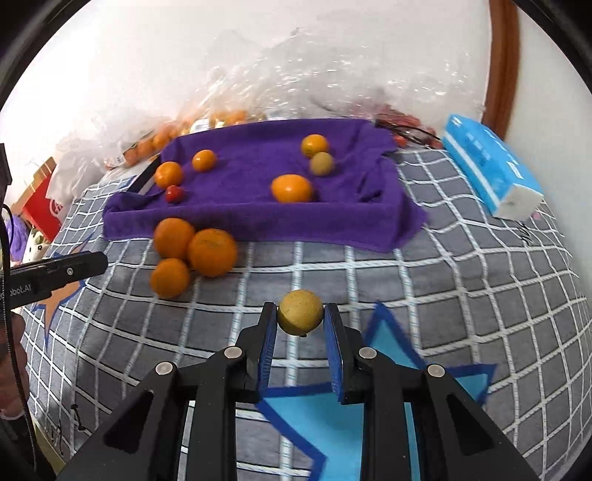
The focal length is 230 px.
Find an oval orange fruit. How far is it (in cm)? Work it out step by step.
Pixel: (291, 187)
Edges: (271, 188), (313, 188)
Size in pixels = 313 - 271 = 42 px
Real size ≈ 4.0 cm
Distance from the camera = focal length × real size / size in pixels = 230 × 4.0 / 42 = 21.9 cm
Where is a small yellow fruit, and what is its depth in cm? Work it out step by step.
Pixel: (300, 308)
Edges: (299, 335), (302, 289)
Size in pixels = √((302 - 299)² + (335 - 289)²) = 46 px
Real size ≈ 2.3 cm
Distance from the camera = focal length × real size / size in pixels = 230 × 2.3 / 46 = 11.5 cm
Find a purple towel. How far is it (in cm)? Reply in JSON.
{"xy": [362, 207], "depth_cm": 16.8}
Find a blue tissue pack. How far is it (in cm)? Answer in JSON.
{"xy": [477, 151], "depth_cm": 19.4}
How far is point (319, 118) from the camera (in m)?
0.296
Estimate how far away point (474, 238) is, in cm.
16.8
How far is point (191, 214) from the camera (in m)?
0.189
